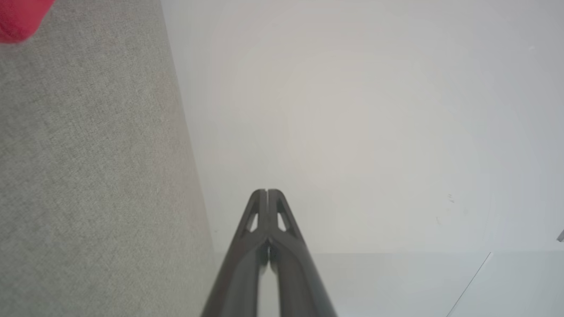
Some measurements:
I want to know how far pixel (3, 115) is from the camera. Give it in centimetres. 12.0
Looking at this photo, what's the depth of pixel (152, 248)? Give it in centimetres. 25.5
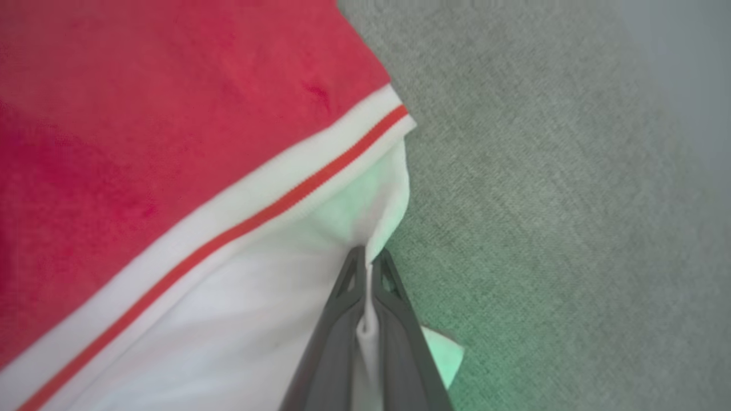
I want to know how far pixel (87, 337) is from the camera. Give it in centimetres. 8.2
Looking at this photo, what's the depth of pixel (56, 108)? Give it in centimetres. 8.2
